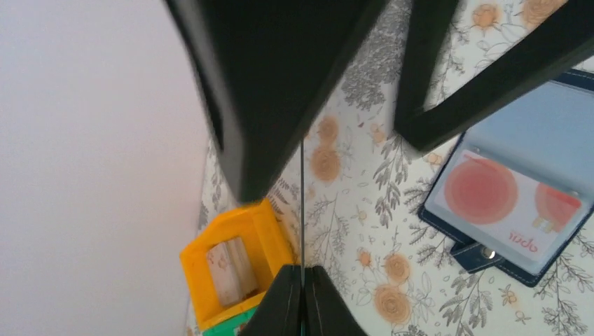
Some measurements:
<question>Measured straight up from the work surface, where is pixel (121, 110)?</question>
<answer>Its height is 5.7 in.</answer>
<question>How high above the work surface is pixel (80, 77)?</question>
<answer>It's 7.7 in up.</answer>
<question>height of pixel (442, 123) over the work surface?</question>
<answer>It's 7.7 in up.</answer>
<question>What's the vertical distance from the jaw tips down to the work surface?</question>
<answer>The tips are 9.0 in up.</answer>
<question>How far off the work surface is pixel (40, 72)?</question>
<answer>It's 9.2 in up.</answer>
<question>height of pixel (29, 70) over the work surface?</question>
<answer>It's 9.6 in up.</answer>
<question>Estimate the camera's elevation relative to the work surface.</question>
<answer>The camera is at 11.8 in.</answer>
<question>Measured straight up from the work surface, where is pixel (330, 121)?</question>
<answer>Its height is 0.0 in.</answer>
